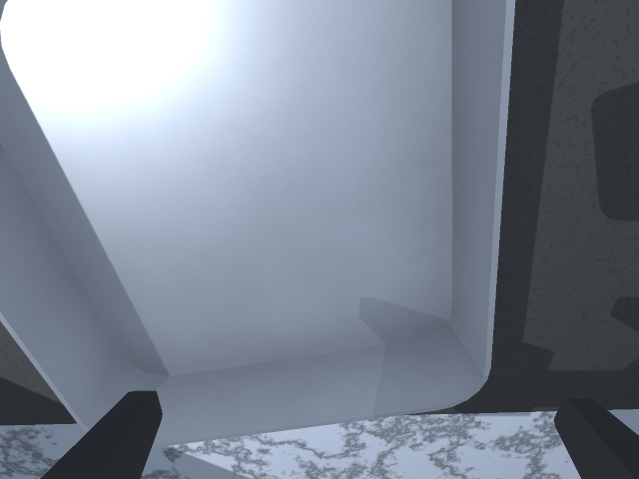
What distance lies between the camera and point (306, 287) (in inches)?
8.03

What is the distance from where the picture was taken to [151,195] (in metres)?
0.176

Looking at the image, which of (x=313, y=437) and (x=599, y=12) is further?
(x=313, y=437)

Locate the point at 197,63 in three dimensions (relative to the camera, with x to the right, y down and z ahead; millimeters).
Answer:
(-49, -70, 150)

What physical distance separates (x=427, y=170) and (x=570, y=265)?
103mm

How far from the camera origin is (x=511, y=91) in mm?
161

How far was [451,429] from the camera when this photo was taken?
0.272 m

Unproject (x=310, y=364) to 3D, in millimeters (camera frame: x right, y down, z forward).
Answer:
(-6, 74, 222)

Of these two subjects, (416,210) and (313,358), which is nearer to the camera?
(416,210)

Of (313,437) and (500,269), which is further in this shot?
(313,437)

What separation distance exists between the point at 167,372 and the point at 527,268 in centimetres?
21.9

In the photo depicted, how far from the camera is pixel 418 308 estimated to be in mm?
213

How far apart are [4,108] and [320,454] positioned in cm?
28.3

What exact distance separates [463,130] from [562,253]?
102 mm

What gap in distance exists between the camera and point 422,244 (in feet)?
0.632

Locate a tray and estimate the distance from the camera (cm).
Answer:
[254, 205], 18.0 cm

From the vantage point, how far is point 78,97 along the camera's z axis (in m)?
0.155

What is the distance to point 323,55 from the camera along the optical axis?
150mm
